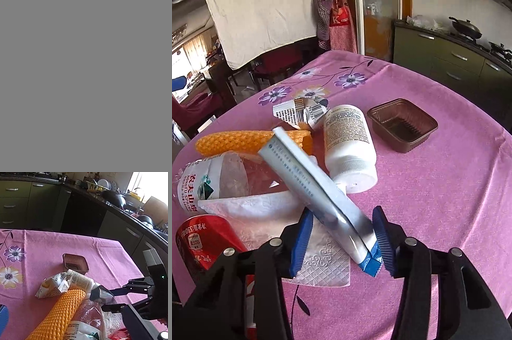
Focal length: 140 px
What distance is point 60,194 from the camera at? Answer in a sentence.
I'd say 1.66 metres.
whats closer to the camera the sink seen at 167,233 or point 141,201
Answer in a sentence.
That would be the sink seen at 167,233.
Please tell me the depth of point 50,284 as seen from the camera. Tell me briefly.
Roughly 0.26 metres from the viewpoint.
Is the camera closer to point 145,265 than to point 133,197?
yep
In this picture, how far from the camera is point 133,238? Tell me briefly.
About 0.96 metres from the camera.
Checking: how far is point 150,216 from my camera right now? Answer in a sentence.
Its depth is about 1.26 metres.
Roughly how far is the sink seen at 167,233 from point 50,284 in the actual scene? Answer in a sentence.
It comes to 1.30 metres.
